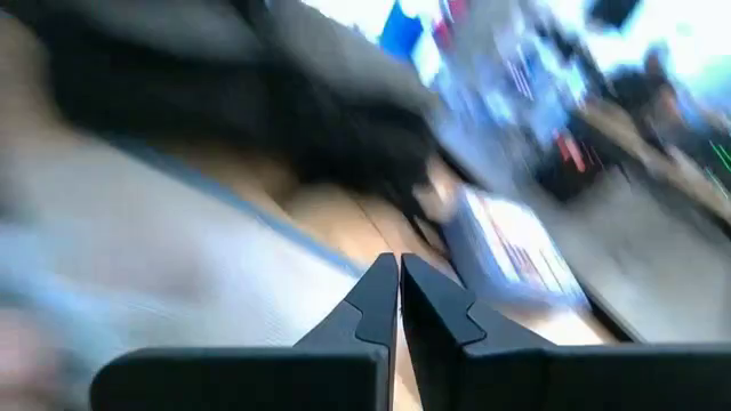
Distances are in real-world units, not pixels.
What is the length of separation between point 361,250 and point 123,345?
215 millimetres

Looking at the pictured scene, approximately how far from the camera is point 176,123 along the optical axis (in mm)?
332

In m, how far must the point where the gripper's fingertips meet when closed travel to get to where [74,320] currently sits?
0.23

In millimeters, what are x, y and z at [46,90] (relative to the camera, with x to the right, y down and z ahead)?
(-296, -107, 338)

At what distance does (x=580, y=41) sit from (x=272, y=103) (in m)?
3.39

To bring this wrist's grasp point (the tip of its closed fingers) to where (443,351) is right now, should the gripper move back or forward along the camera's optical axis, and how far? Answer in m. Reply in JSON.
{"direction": "back", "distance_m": 0.042}

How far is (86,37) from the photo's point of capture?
317mm

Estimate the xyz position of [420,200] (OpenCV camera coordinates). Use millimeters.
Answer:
(70, -8, 477)

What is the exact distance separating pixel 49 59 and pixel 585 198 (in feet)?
11.01

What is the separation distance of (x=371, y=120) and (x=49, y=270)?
32.1 cm

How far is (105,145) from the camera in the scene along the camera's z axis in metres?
0.34

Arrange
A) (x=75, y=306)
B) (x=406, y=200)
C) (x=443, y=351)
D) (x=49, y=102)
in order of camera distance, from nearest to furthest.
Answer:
(x=443, y=351), (x=75, y=306), (x=49, y=102), (x=406, y=200)

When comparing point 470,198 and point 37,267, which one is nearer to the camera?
point 37,267

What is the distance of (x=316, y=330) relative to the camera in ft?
0.21

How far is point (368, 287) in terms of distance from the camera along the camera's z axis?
3.19 inches

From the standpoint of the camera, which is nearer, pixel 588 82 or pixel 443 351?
pixel 443 351

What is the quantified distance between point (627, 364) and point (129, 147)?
0.41 metres

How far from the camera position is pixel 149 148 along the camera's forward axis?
1.168 feet

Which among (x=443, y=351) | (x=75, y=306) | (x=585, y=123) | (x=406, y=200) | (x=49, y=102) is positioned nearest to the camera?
(x=443, y=351)

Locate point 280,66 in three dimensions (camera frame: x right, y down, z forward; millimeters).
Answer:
(-82, -133, 351)

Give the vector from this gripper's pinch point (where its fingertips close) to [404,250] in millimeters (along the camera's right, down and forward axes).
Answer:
(31, 30, 299)

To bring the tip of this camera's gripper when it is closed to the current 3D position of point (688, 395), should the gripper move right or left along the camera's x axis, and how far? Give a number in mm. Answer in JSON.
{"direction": "right", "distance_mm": 21}

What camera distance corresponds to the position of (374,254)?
0.39m

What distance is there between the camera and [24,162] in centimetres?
29.1

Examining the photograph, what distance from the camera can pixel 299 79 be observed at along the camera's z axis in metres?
0.35

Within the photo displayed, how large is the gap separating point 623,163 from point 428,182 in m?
2.93

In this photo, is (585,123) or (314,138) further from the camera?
(585,123)
